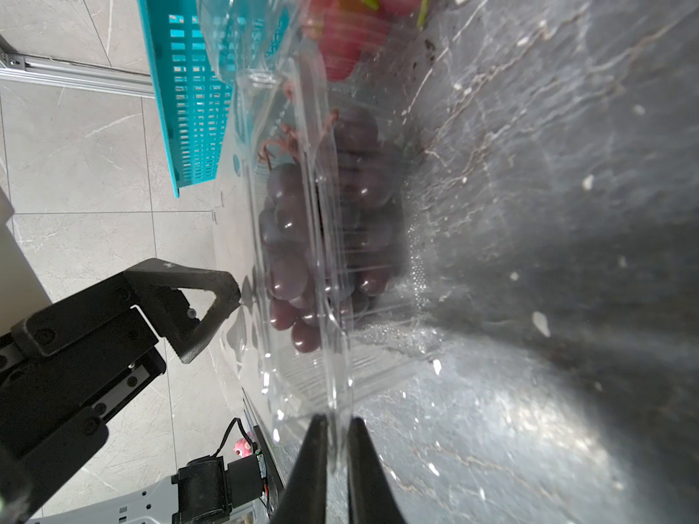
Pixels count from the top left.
Tell me the distance from the viewpoint to the point at [137, 291].
Answer: Looks like 17.4 cm.
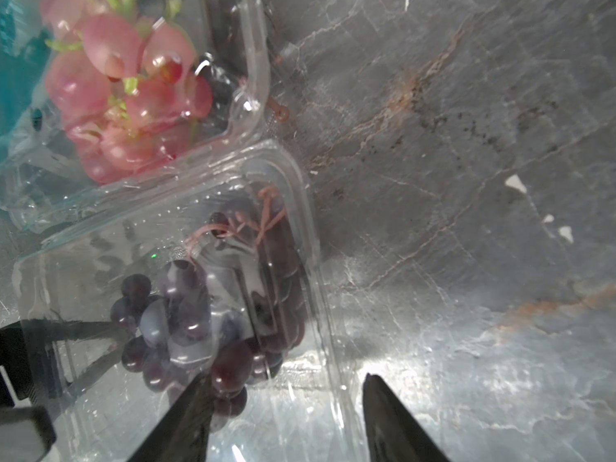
Tell me the distance from the viewpoint to the point at [357, 172].
Answer: Looks like 13.9 cm.
